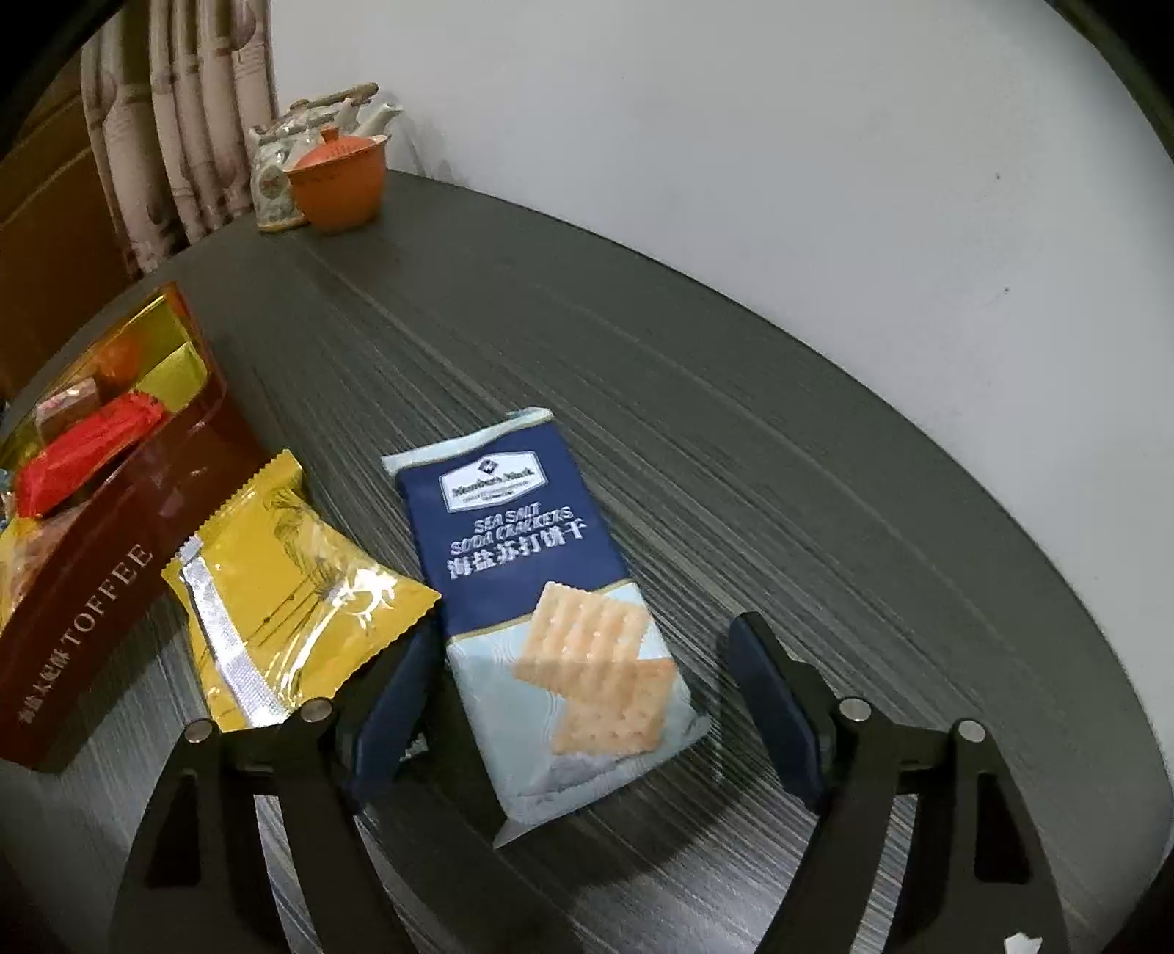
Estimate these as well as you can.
[request] Was the camera aimed too far right to have the yellow snack packet at (287,607) centred?
[reply] yes
[request] As a shutter curtain closes across the frame starting from the left, which is hidden last, the yellow snack packet at (287,607) or the blue-edged snack packet at (572,687)?
[reply] the blue-edged snack packet
